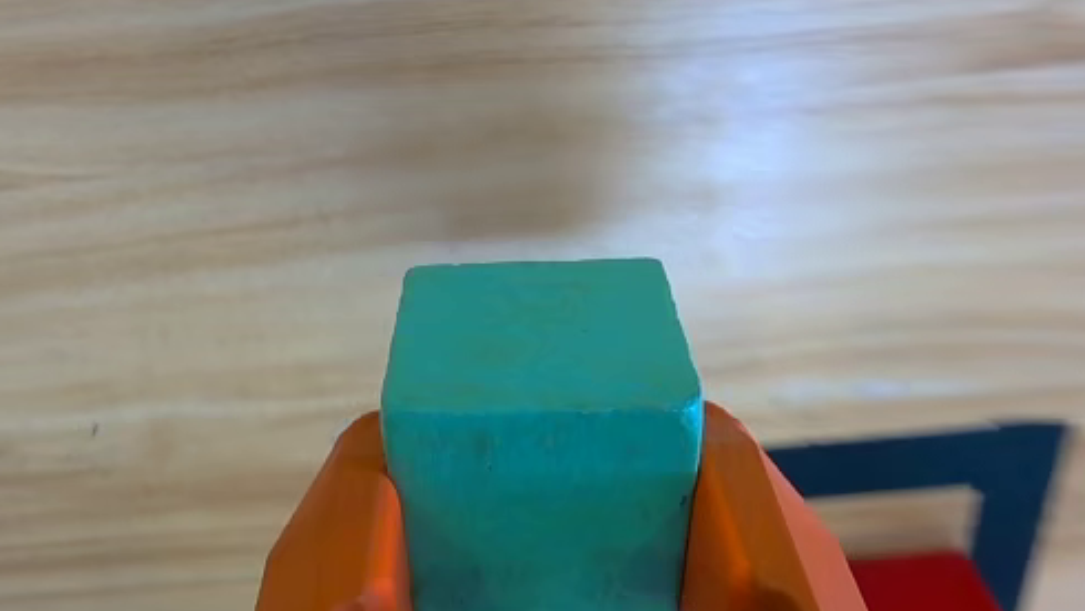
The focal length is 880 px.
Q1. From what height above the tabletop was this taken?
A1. ~7.4 inches.

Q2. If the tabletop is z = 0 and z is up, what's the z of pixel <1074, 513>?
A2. ~0.0 inches.

